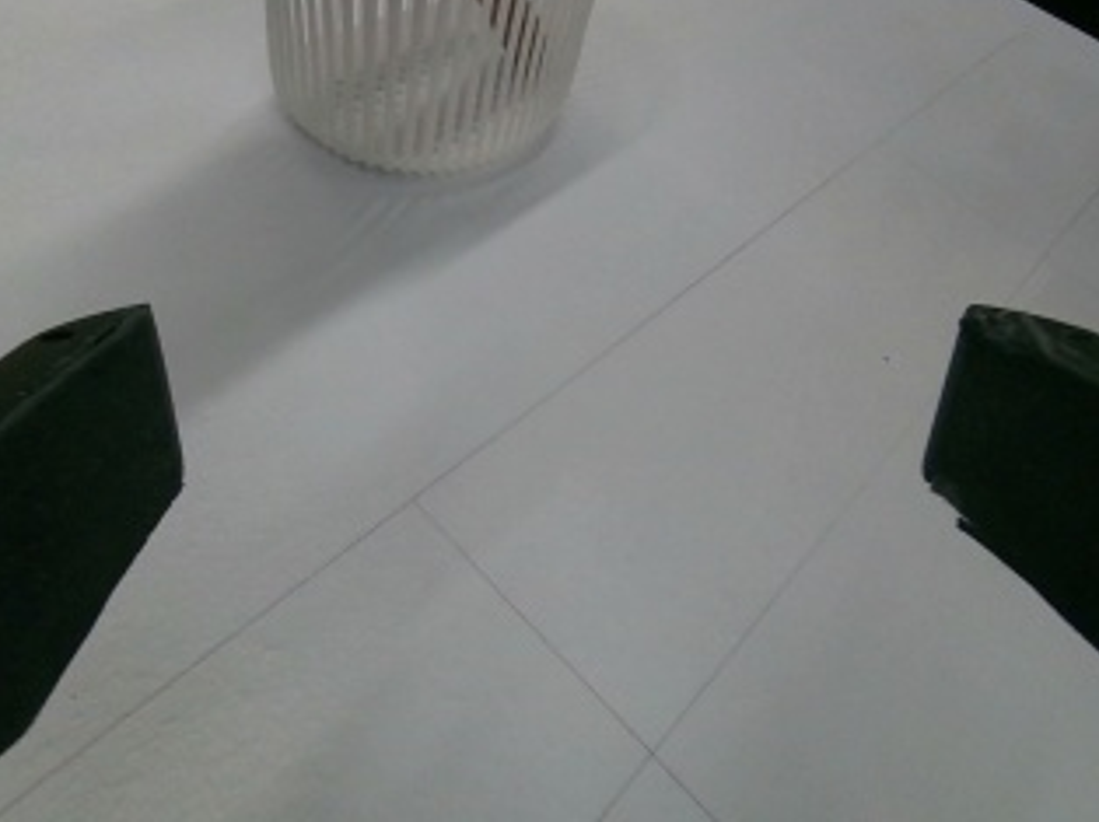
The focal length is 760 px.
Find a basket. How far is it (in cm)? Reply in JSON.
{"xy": [421, 68], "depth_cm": 24.9}
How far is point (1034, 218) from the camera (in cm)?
36.3
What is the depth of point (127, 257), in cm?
24.6
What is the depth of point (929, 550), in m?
0.245
